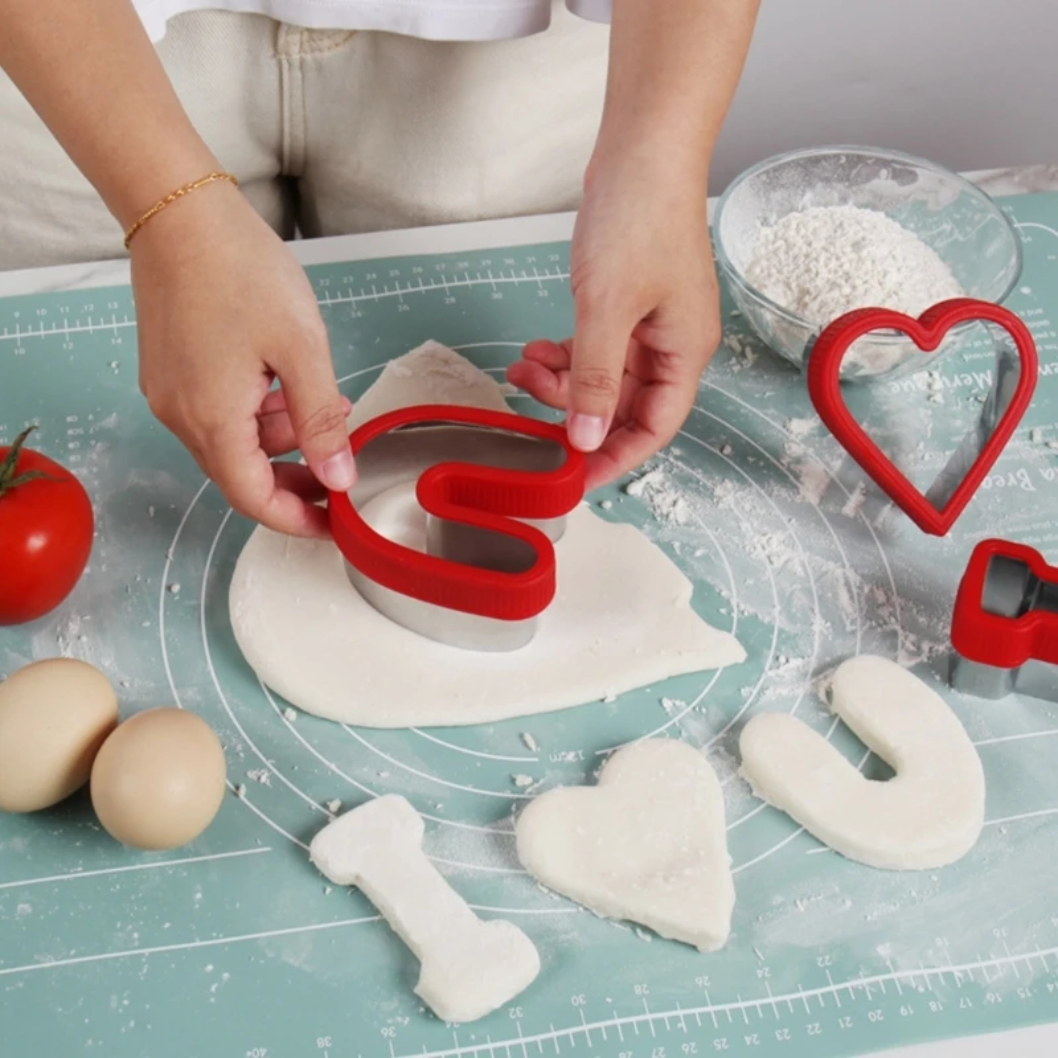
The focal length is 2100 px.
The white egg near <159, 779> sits 735 mm from the camera.
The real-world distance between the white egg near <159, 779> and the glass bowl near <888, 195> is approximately 454 mm.
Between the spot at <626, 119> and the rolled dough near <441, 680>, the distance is 230 mm.
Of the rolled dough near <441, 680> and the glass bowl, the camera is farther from the glass bowl.
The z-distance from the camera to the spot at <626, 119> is 819 mm.
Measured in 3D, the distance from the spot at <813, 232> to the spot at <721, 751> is 254 mm.
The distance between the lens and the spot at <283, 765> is 790 mm.
